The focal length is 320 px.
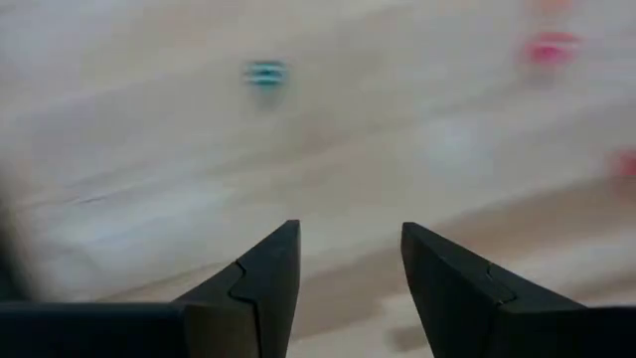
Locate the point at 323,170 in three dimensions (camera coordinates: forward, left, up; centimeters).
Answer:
(20.7, -0.2, 0.7)

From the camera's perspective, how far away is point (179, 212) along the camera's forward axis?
21.0 cm

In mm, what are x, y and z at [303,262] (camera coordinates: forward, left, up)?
(217, 11, -54)

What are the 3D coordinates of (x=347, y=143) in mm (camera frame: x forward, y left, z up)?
(205, -17, 24)

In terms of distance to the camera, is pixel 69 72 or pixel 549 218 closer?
pixel 69 72

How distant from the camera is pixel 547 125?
20.5 centimetres

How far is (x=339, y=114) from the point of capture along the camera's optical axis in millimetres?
202

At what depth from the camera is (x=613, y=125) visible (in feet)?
0.676

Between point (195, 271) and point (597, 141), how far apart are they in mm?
279

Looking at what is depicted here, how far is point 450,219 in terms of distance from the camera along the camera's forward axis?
0.214 m

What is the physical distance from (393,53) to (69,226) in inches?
9.30

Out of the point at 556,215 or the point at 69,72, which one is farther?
the point at 556,215

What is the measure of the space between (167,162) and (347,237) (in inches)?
4.95

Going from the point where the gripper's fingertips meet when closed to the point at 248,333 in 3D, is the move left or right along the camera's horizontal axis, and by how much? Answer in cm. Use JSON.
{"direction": "left", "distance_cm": 2.3}

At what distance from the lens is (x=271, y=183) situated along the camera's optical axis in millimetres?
208

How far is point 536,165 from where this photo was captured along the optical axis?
0.687 ft

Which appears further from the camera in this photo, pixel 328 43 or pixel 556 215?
pixel 556 215

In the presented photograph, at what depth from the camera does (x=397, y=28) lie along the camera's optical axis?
19.4 cm

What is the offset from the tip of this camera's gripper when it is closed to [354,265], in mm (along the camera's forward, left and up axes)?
(108, -13, -37)

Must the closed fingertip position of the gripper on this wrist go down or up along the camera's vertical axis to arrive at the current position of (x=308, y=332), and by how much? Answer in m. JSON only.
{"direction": "down", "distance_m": 0.087}

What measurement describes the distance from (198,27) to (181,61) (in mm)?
22

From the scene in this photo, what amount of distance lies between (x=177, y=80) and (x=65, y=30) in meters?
0.071

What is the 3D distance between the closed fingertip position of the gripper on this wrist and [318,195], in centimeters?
10.1

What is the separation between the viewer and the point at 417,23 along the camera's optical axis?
19.4 centimetres

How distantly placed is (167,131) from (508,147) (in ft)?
0.715
